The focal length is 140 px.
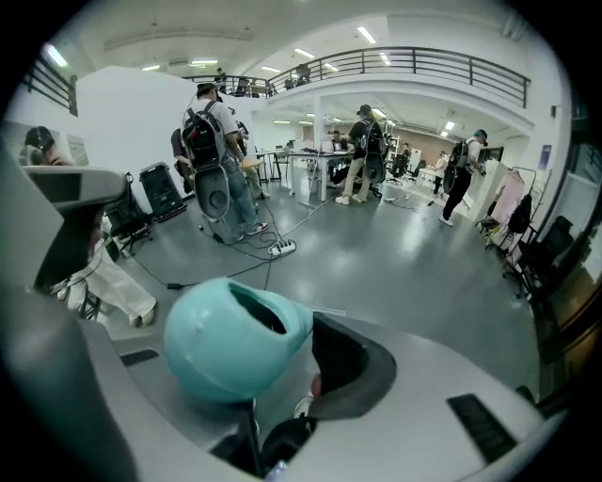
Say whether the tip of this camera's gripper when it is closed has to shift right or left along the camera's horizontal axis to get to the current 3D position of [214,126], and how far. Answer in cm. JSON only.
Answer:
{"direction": "left", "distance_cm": 60.6}

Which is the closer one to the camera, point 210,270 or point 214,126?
point 214,126

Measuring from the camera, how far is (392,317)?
879mm

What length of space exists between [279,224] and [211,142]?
1211 mm

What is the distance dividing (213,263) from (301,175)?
342.2cm

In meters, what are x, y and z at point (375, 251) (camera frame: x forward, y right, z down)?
(1.438, 0.809, 0.119)

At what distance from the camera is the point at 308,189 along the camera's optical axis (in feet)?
9.56

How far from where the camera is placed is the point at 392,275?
118.5cm

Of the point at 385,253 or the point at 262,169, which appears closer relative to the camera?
the point at 385,253

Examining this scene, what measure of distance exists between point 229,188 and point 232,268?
30.37 inches

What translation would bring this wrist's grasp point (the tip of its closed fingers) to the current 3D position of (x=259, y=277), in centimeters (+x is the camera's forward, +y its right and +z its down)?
(108.4, -36.0, 26.4)

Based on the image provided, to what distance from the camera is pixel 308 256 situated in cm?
138.8

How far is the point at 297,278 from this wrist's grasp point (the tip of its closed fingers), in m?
1.12

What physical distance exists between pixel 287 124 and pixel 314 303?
6434mm

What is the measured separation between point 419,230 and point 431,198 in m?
2.29

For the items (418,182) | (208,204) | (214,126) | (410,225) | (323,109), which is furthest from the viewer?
(418,182)

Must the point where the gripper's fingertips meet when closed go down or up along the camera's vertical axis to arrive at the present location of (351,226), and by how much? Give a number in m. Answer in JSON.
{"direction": "up", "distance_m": 0.245}

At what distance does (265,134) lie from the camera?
4.81 metres

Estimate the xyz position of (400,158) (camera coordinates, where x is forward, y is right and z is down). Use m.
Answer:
(4.149, 3.613, -3.005)

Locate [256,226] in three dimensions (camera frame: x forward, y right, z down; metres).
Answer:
(1.659, -0.540, -0.174)

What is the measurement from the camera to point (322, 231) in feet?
5.69

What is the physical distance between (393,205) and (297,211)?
6.100ft

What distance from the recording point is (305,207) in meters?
2.24

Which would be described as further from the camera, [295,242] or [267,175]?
[267,175]

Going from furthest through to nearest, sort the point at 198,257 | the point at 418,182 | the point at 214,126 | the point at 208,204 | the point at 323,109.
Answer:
the point at 418,182 → the point at 323,109 → the point at 198,257 → the point at 208,204 → the point at 214,126

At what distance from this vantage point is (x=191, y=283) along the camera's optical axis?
3.601ft

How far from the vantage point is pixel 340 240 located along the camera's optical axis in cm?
158.8
